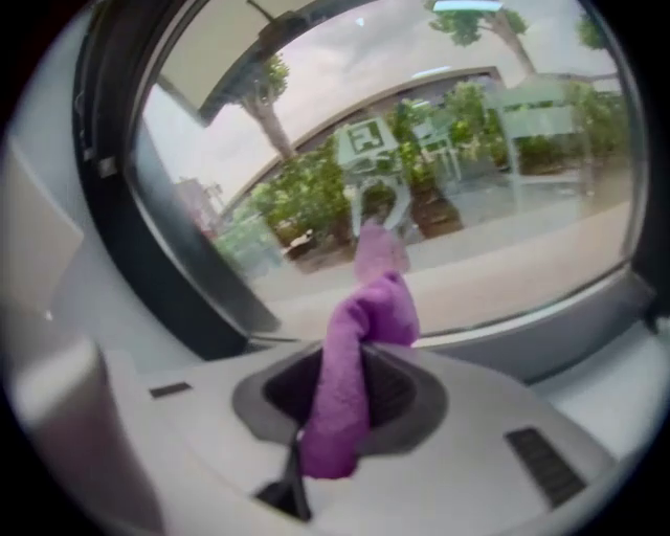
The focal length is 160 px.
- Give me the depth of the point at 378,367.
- 0.078 meters.
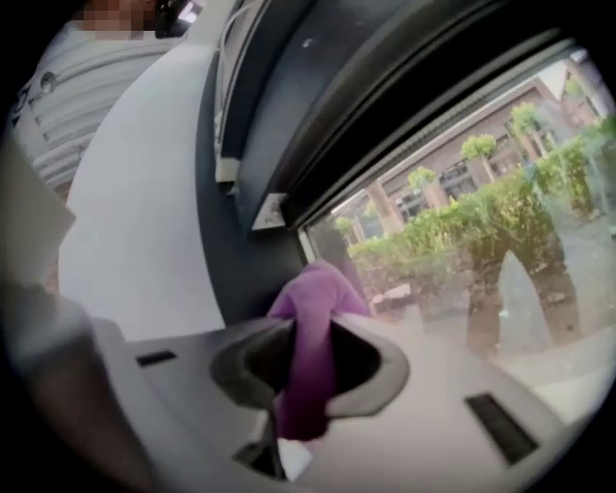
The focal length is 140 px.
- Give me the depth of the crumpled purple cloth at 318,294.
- 0.102 meters.
